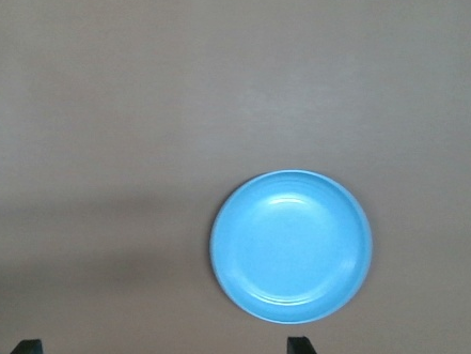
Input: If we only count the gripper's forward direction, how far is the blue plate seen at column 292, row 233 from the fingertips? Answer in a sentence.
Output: The axial distance from the jaws to the blue plate seen at column 292, row 233 is 366 millimetres.
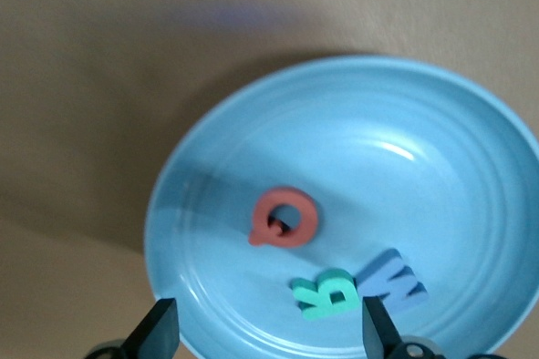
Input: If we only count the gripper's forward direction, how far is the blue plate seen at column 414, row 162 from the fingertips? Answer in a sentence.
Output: The axial distance from the jaws to the blue plate seen at column 414, row 162 is 11 millimetres.
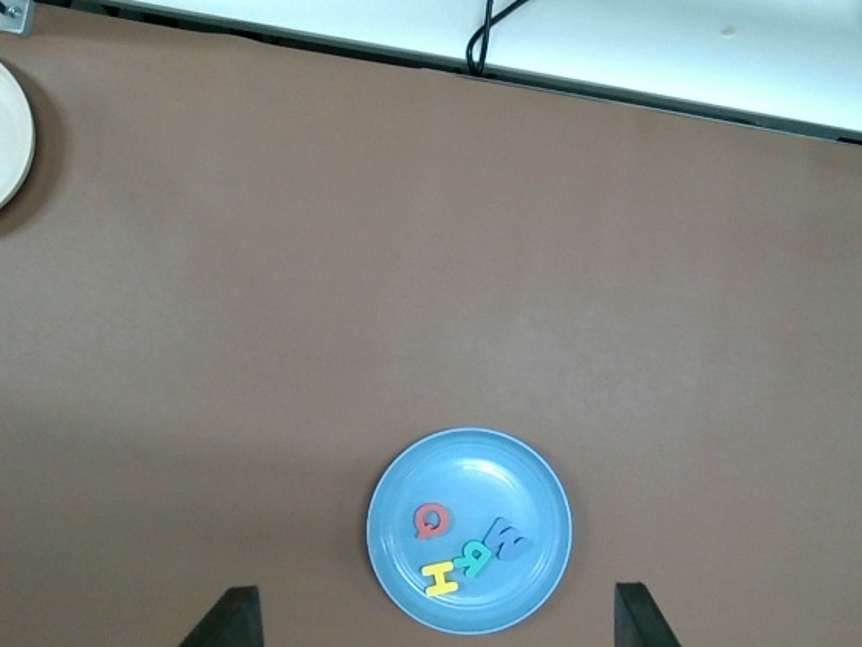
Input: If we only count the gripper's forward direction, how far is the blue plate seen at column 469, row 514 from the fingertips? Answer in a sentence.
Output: The axial distance from the jaws to the blue plate seen at column 469, row 514 is 416 millimetres.
